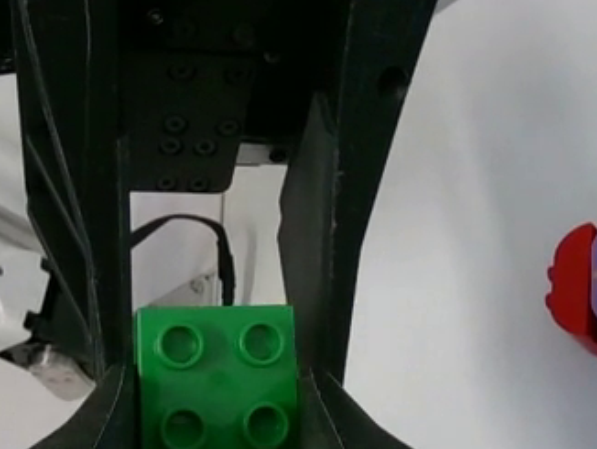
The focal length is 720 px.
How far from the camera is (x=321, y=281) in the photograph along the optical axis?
170mm

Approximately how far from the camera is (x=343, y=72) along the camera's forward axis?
16.6 centimetres

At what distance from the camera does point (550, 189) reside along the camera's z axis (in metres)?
0.45

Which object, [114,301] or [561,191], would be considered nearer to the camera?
[114,301]

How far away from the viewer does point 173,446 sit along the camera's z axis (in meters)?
0.13

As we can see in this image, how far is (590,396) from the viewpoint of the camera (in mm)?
372

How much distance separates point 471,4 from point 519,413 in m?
0.34

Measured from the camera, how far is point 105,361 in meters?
0.16

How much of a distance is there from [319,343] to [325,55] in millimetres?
68

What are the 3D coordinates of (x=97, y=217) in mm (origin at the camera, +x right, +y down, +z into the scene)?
(-44, -2, 155)

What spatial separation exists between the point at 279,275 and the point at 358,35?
438 mm

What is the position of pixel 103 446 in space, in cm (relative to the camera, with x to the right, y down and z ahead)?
(-2.7, 3.0, 9.5)

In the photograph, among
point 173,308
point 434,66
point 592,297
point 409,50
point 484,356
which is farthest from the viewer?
point 434,66

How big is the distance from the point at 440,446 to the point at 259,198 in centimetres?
31.6

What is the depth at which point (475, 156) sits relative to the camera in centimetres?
51.0

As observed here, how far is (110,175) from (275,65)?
0.189 feet

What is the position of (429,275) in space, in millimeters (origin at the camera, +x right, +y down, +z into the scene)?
(86, 34, 485)

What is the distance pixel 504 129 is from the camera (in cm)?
50.4

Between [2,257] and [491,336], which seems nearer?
[491,336]

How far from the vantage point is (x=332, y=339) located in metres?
0.17

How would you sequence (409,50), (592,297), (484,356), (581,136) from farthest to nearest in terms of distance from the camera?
(581,136)
(484,356)
(592,297)
(409,50)

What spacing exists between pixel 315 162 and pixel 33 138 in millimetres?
71
